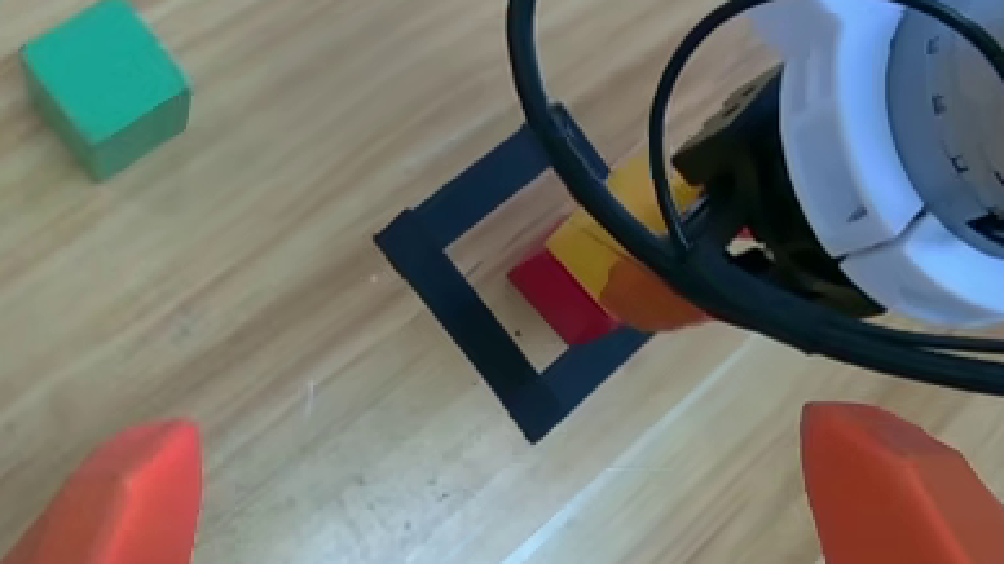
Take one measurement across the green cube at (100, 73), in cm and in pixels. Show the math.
True size ≈ 4.8 cm
Edge pixels: (68, 22), (148, 149)
Size in the image = √((148 - 68)² + (149 - 22)²) = 150 px
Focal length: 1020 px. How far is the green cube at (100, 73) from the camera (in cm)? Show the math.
Distance = focal length × true size / size in the image = 1020 × 4.8 / 150 = 32.6 cm
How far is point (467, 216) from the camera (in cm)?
40.9
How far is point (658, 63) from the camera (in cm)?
44.2
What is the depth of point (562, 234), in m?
0.361
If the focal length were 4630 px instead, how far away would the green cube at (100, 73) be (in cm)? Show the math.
Distance = focal length × true size / size in the image = 4630 × 4.8 / 150 = 148.2 cm
